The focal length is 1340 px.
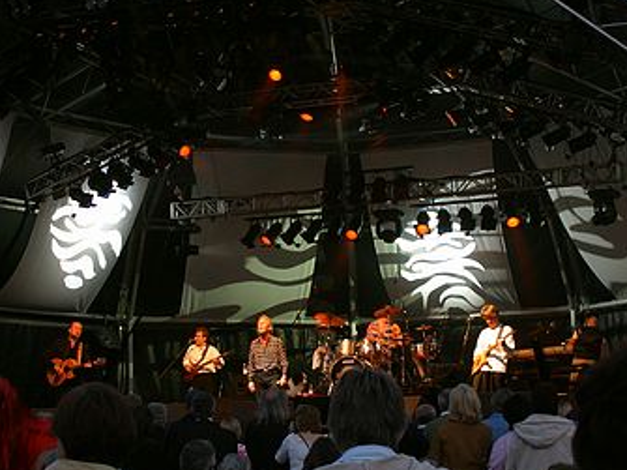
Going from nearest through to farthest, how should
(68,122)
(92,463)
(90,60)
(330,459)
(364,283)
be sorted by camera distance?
(92,463) < (330,459) < (90,60) < (68,122) < (364,283)

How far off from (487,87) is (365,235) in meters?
5.84

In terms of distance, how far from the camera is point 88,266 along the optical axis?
19.9m

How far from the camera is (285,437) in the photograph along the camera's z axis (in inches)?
356

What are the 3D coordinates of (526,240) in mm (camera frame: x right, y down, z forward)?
(3350, 88, 21221)

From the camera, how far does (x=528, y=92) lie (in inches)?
683

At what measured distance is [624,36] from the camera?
13138 millimetres

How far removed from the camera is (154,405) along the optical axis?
367 inches

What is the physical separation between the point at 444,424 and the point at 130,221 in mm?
12245

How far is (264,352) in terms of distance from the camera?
1976 centimetres

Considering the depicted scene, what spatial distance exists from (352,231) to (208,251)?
119 inches

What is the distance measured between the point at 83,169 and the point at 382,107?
4.15m

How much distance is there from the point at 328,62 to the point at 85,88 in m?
3.46

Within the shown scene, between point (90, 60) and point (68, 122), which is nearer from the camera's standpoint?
point (90, 60)

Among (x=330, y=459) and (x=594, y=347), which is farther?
(x=594, y=347)

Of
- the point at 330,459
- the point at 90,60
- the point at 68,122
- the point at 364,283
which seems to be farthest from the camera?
the point at 364,283

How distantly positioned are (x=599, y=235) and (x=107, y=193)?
24.0 feet

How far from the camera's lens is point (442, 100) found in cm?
1999

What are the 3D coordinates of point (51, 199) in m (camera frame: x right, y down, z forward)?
(-3.71, -0.50, 18.87)

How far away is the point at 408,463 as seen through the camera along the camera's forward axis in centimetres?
398

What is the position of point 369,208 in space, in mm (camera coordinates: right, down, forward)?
(839, -393, 20151)

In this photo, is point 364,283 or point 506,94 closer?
point 506,94

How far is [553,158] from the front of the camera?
64.6ft
